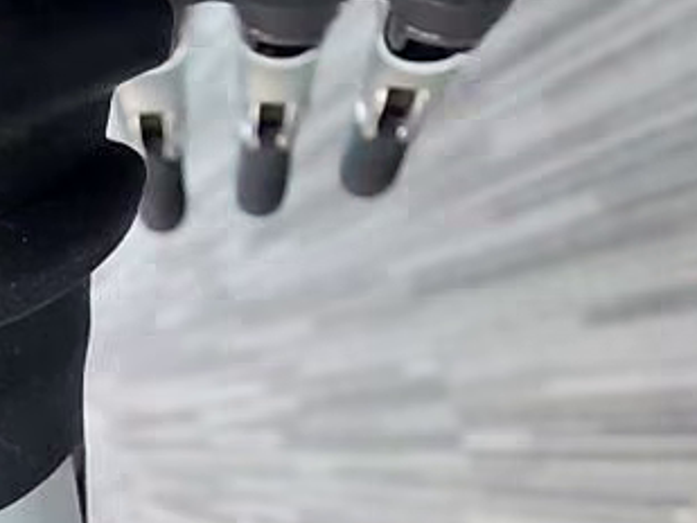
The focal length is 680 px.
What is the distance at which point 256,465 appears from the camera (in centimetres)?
133.4

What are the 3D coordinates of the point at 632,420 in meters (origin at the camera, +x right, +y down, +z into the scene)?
(0.252, 0.147, 0.688)

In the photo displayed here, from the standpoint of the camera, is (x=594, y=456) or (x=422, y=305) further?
(x=422, y=305)

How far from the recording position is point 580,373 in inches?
28.38

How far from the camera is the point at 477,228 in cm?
77.9

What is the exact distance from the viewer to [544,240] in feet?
2.357

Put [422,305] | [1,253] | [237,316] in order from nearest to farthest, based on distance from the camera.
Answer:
[1,253] → [422,305] → [237,316]

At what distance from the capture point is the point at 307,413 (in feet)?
3.731

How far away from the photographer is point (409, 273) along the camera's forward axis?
2.867 feet

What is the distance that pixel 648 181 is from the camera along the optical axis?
2.071ft

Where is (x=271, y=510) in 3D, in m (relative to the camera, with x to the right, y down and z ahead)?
(-0.151, 0.488, 1.318)

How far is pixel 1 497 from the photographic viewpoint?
6.5 cm

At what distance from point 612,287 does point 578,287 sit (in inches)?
1.32

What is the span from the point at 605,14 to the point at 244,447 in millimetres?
1016

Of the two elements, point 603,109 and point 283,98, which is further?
point 603,109

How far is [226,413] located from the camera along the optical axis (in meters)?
1.393

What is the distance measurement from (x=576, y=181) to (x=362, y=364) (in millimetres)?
421

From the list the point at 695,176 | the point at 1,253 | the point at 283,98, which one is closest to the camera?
the point at 1,253

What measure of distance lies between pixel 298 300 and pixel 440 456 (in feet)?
1.060

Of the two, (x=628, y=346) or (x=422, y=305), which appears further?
(x=422, y=305)

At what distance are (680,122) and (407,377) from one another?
1.461 ft

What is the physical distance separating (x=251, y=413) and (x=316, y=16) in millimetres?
1241

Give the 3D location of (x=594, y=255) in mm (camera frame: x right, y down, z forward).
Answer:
(216, -4, 684)
